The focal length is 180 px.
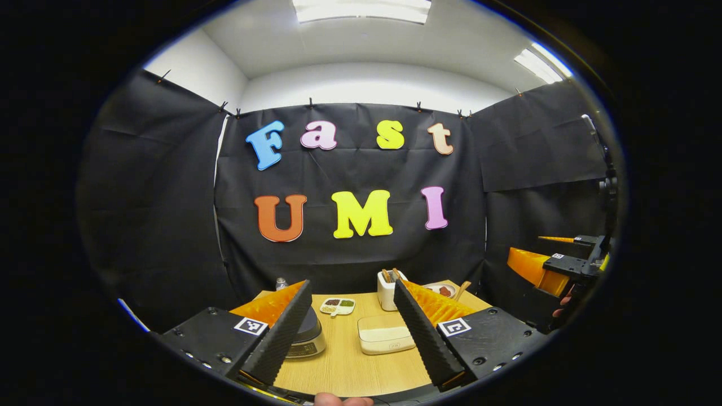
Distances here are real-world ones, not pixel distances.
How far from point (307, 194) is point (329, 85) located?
103.6cm

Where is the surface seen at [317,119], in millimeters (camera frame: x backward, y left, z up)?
(-1092, 294, 663)

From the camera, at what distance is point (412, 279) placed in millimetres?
1033

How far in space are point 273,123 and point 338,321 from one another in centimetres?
135.2

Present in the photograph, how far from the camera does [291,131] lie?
1051mm

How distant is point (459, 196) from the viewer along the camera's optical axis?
1127 millimetres

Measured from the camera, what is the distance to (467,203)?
1118 millimetres

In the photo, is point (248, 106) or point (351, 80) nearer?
point (248, 106)

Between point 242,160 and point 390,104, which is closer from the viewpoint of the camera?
point 242,160

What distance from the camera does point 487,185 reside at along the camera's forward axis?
45.43 inches

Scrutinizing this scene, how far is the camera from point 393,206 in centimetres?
110.4

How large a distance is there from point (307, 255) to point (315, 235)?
139 millimetres

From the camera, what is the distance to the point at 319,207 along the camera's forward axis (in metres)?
1.037

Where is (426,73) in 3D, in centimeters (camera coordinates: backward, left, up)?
(-129.3, -68.5, 153.0)

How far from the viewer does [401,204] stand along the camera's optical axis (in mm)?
1107

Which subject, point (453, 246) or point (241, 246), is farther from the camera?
point (453, 246)

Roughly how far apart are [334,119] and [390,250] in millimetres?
1054
